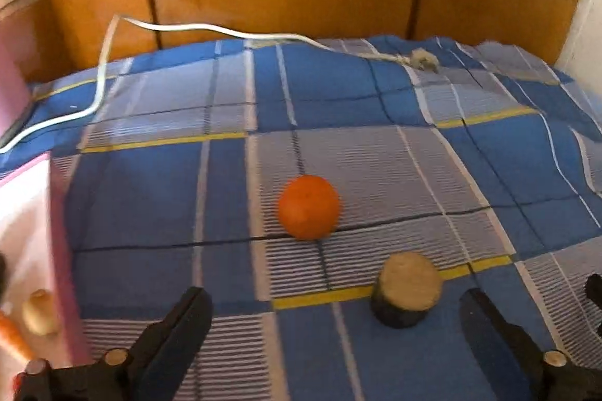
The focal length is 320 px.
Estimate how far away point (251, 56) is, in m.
0.34
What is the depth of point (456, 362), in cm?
15.1
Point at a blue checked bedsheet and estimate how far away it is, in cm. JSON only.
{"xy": [488, 165], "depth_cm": 27.0}
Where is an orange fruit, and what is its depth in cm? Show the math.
Location: (309, 200)
Edge pixels: (308, 175), (308, 240)
Apparent span = 240 - 175 = 65 px
True span ≈ 3.9 cm
Depth = focal length × true span / apparent span = 320 × 3.9 / 65 = 19.2 cm
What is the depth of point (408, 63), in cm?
36.8
